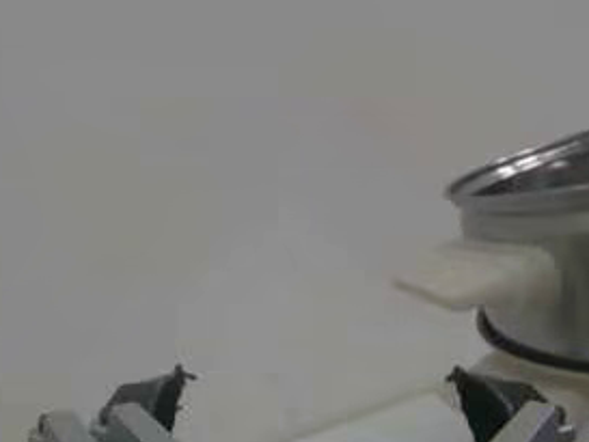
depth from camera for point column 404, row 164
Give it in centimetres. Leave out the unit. 69.1
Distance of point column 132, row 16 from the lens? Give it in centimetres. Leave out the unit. 65.4
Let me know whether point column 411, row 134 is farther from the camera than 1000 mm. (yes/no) no
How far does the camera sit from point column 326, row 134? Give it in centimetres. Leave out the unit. 68.2
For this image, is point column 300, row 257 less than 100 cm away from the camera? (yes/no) yes
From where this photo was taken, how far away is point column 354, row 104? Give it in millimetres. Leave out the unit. 681
